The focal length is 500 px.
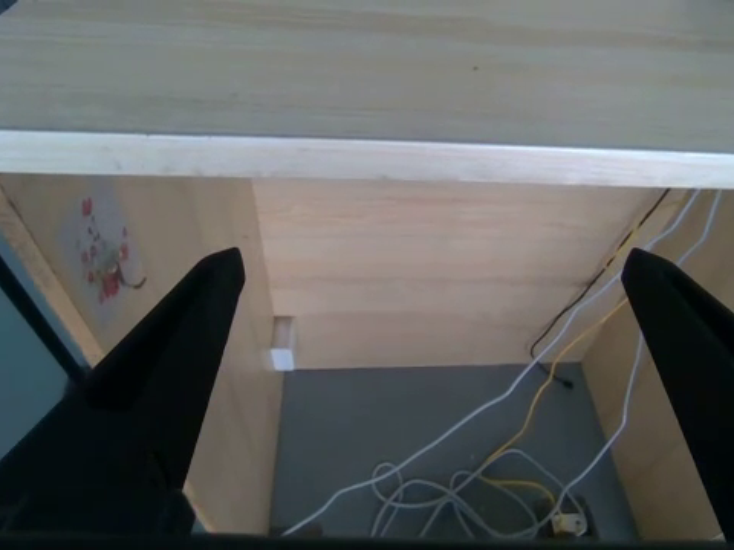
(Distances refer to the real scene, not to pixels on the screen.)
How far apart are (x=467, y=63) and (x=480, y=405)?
3.274ft

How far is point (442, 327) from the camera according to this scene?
3.552ft

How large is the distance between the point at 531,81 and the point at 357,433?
96.1 centimetres

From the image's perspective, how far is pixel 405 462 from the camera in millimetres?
1044

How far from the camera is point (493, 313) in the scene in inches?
41.76

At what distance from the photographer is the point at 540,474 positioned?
1033mm

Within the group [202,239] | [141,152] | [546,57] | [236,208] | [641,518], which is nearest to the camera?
[141,152]

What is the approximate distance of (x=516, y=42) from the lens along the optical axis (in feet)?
0.84

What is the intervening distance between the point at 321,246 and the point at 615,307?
637mm

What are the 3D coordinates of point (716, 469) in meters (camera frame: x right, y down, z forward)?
(0.067, 0.037, 0.090)

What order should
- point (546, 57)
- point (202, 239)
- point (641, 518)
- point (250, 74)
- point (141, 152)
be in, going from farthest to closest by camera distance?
point (641, 518), point (202, 239), point (546, 57), point (250, 74), point (141, 152)

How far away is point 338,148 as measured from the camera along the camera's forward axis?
0.20 m

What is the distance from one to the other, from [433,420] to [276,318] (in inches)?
16.26

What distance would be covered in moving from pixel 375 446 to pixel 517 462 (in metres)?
0.31

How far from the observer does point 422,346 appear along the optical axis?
113.3 cm

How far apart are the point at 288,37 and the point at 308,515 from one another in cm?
94.3

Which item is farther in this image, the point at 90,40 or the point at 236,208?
the point at 236,208

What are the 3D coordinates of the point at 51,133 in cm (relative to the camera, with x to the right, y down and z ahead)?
(-11.6, -5.2, 19.2)

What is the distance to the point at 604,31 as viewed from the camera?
27.6 centimetres

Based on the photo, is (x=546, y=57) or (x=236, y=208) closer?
(x=546, y=57)

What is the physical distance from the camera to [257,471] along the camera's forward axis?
0.85m

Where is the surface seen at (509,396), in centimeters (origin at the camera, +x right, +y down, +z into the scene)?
(33.2, 28.4, 113.6)

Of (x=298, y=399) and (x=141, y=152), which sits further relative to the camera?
(x=298, y=399)
